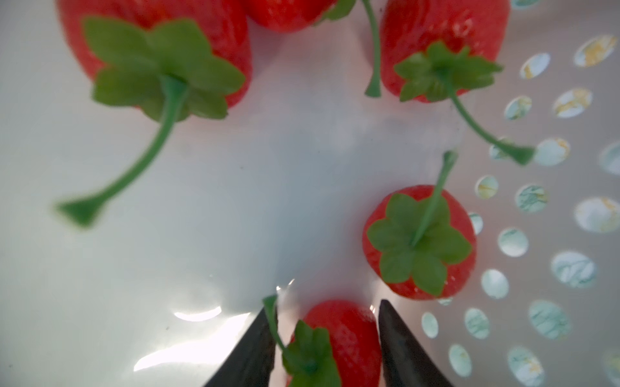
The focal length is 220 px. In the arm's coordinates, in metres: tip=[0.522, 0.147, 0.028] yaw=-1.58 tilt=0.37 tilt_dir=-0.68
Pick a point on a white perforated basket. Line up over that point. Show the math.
White perforated basket: pixel (130, 302)
Where the gripper would land: (323, 312)
Offset right in the picture ~ -0.075 m
Offset up in the picture ~ 0.011 m
Picture right, in the arm's axes = (cos(yaw), sin(yaw)) = (cos(-1.58), sin(-1.58)) = (-0.009, -1.000)
Picture up, in the arm's axes = (-sin(yaw), cos(yaw)) = (1.000, -0.009)
Move = offset right * picture right + offset up * picture up = -0.075 * (-0.009, -1.000) + 0.011 * (1.000, -0.009) = (0.012, 0.075) m
Target = tip + move = (0.522, 0.147) + (0.012, 0.075) = (0.534, 0.222) m
Length of the move = sqrt(0.012**2 + 0.075**2) = 0.076 m
Lined up already (within 0.02 m)? 0.076 >= 0.02, so no
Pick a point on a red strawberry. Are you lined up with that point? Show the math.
Red strawberry: pixel (442, 38)
Where the gripper would land: (323, 312)
Offset right in the picture ~ 0.028 m
Offset up in the picture ~ 0.095 m
Picture right, in the arm's axes = (cos(yaw), sin(yaw)) = (cos(-1.58), sin(-1.58)) = (-0.009, -1.000)
Picture up, in the arm's axes = (-sin(yaw), cos(yaw)) = (1.000, -0.009)
Move = offset right * picture right + offset up * picture up = 0.028 * (-0.009, -1.000) + 0.095 * (1.000, -0.009) = (0.095, -0.029) m
Target = tip + move = (0.522, 0.147) + (0.095, -0.029) = (0.617, 0.118) m
Length of the move = sqrt(0.095**2 + (-0.029)**2) = 0.099 m
Lined up (within 0.02 m)? 0.099 >= 0.02, so no
